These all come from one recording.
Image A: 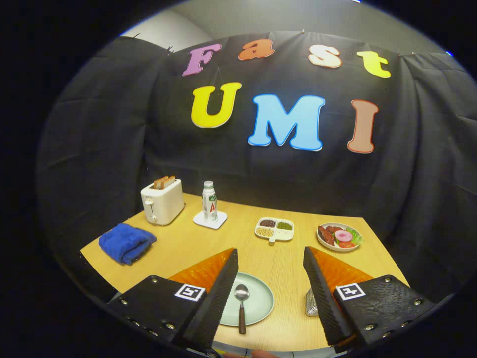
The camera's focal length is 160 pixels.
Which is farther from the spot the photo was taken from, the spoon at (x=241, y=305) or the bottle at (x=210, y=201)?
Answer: The bottle is farther.
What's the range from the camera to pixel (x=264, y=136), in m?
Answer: Approximately 0.762 meters.
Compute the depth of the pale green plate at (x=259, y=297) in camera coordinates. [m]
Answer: Looks like 0.299 meters.
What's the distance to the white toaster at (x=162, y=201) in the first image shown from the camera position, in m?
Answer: Looks like 0.626 meters.
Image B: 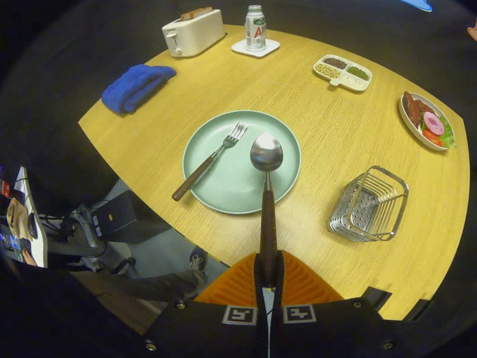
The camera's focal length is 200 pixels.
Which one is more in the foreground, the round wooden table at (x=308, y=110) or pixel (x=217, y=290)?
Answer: Closer: pixel (x=217, y=290)
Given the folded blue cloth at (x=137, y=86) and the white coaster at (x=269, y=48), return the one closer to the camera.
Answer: The folded blue cloth is nearer the lens.
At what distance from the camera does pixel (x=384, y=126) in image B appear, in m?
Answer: It's about 0.338 meters away.
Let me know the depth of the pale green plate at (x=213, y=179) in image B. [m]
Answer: I'd say 0.339 meters.
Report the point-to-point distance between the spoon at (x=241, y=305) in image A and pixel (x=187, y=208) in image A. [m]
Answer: Around 0.644 meters, point to point.
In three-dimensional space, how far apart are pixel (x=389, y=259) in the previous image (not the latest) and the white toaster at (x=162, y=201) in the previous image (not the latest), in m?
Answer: The distance is about 0.935 meters.
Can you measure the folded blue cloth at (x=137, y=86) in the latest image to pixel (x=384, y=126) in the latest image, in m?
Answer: 0.623 meters or so.
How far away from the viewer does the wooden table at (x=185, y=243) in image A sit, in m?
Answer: About 0.547 meters from the camera.
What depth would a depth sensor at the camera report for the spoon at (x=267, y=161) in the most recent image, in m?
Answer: Roughly 0.233 meters from the viewpoint.
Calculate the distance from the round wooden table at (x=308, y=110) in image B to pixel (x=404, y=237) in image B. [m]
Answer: About 0.358 meters, straight-line.
